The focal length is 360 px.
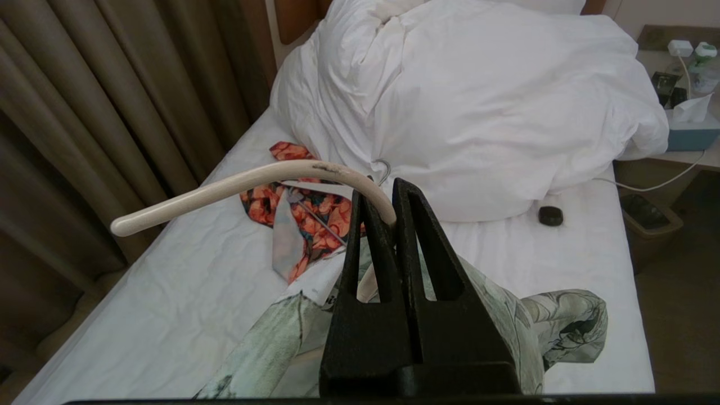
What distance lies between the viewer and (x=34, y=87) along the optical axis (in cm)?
117.0

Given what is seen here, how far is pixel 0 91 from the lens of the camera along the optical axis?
1139 millimetres

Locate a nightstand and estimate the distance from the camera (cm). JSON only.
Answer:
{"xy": [660, 62], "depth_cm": 131.8}

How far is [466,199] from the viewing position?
0.88 metres

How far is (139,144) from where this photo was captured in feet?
5.13

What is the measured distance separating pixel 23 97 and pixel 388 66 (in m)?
1.18

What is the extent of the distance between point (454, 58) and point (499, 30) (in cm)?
13.3

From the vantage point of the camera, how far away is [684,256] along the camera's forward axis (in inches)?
58.31

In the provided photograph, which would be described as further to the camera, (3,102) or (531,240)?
(3,102)

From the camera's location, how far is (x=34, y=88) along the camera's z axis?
1169 millimetres

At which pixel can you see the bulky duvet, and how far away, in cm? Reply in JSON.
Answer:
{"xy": [478, 112], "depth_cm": 82.0}

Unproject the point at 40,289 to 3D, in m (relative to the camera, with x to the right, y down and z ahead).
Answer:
(-1.318, 0.359, 1.464)

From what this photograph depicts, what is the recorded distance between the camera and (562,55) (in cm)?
84.1

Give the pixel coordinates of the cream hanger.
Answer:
(225, 188)

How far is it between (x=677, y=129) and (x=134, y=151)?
79.03 inches

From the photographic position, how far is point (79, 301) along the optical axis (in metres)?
1.59

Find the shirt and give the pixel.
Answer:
(507, 320)

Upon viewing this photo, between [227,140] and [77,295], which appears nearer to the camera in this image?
[77,295]

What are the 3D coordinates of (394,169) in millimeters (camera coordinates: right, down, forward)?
(85, -85, 931)

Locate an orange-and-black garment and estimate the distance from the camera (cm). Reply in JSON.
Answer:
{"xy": [304, 208], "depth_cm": 99.1}

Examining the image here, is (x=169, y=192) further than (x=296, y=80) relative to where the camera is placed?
Yes

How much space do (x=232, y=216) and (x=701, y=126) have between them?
1.48m
